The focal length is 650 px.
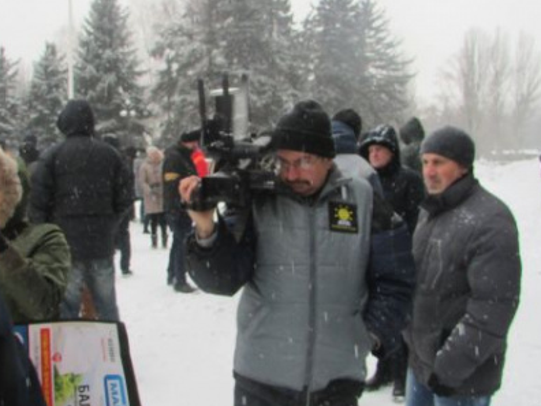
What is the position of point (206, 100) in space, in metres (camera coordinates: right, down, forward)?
(-0.25, -0.40, 2.51)

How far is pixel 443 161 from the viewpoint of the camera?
331cm

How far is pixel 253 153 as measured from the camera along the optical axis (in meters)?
2.67

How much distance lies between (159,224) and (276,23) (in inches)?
923

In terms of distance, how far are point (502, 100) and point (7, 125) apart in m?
57.5

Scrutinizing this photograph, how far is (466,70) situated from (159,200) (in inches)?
2427

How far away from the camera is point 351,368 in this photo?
287 centimetres

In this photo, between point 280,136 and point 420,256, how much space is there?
1.06 m

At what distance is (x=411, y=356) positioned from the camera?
133 inches

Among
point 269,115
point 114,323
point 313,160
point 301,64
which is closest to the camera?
point 114,323

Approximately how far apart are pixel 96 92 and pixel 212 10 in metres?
6.28

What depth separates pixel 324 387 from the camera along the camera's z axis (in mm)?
2802

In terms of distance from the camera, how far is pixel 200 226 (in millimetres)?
2631

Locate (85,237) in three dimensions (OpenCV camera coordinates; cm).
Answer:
(-163, 30, 571)

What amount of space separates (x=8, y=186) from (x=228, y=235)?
125cm

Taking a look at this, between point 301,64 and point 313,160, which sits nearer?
point 313,160

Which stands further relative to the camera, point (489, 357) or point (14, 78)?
point (14, 78)

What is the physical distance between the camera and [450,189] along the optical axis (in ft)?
10.7

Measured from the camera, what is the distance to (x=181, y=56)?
27.8 meters

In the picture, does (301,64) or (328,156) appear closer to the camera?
(328,156)

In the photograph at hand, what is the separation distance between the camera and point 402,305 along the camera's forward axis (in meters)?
2.90

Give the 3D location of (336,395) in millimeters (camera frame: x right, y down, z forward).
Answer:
(282, 821, 2849)

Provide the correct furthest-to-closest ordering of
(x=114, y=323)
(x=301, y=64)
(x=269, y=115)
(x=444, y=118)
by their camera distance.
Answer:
(x=444, y=118) > (x=301, y=64) > (x=269, y=115) > (x=114, y=323)
